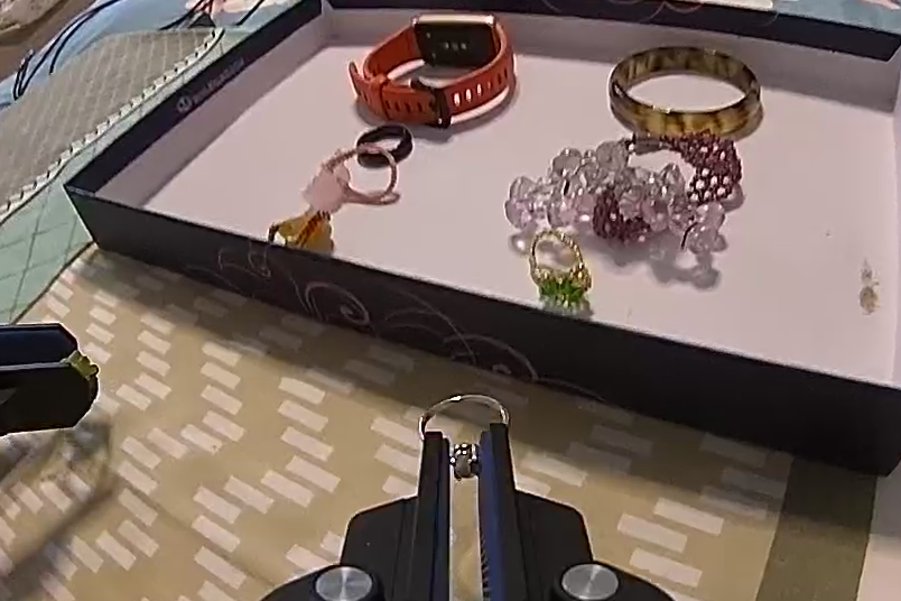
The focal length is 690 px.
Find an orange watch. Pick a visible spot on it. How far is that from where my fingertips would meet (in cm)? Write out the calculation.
Where the fingertips would meet: at (463, 473), depth ≈ 12.9 cm
Orange watch: at (438, 40), depth ≈ 30.5 cm
Forward = object depth - fingertip depth = 30.5 - 12.9 = 17.6 cm
Right of the fingertips ≈ -1.0 cm
Down from the fingertips ≈ -14.9 cm
Distance = √(forward² + right² + down²) = √(17.6² + (-1.0)² + (-14.9)²) = 23.1 cm
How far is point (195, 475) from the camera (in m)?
0.177
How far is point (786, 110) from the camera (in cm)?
24.9
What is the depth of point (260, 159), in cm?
28.8
